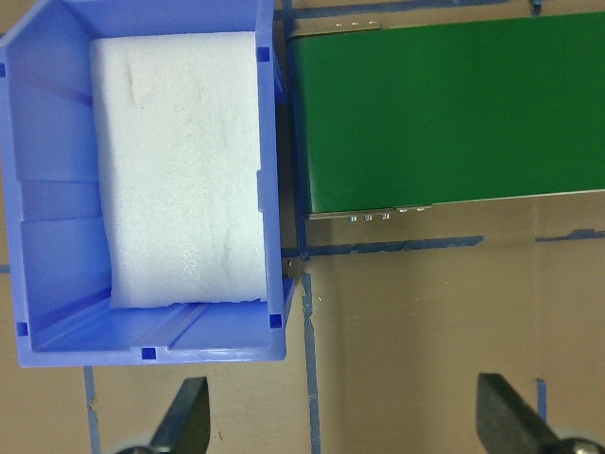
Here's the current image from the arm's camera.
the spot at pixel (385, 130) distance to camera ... 15.5 in.
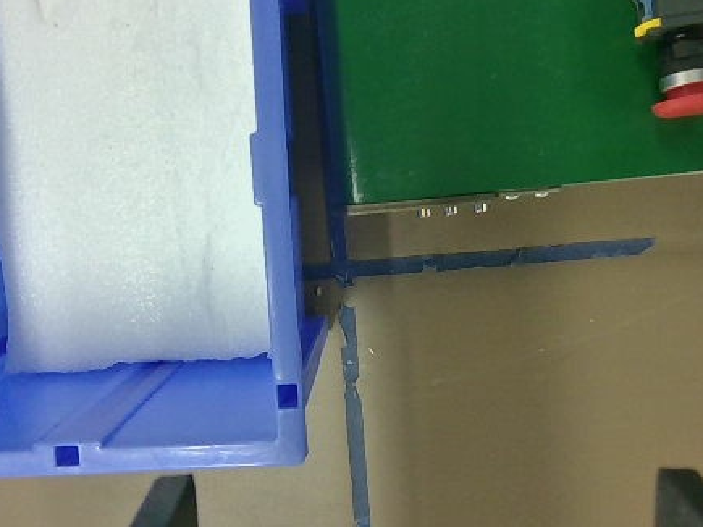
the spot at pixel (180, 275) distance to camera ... 17.4 in.
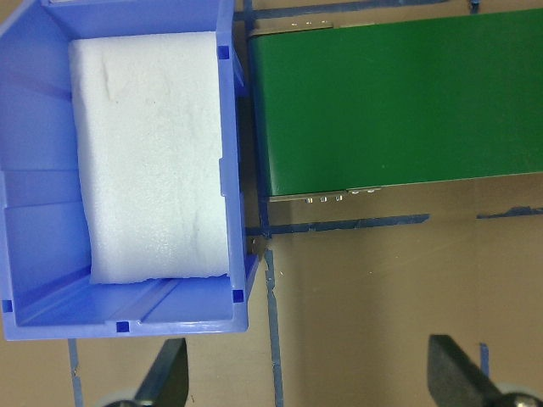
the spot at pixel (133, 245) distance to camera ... 17.3 in.
